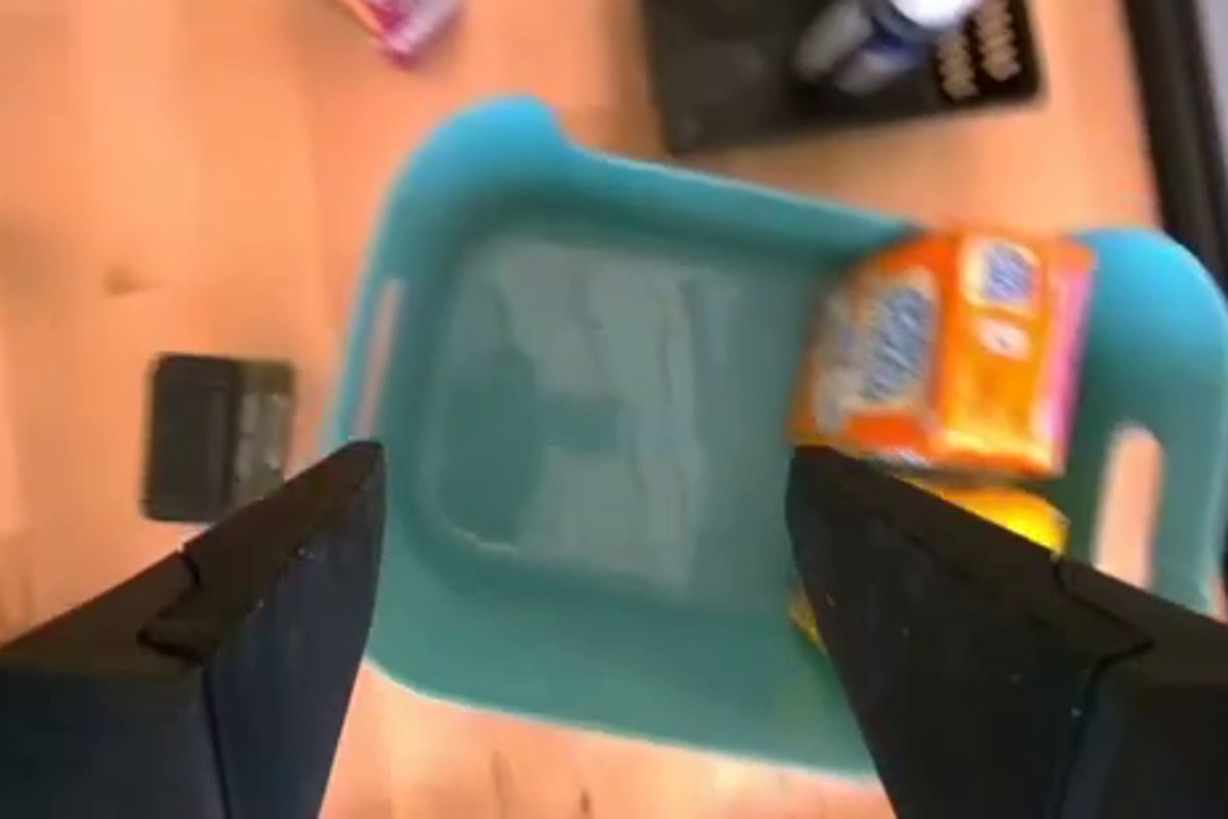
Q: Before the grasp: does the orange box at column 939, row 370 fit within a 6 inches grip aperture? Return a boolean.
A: True
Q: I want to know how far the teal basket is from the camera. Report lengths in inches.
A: 15 inches.
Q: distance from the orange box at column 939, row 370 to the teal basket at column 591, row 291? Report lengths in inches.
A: 6 inches.
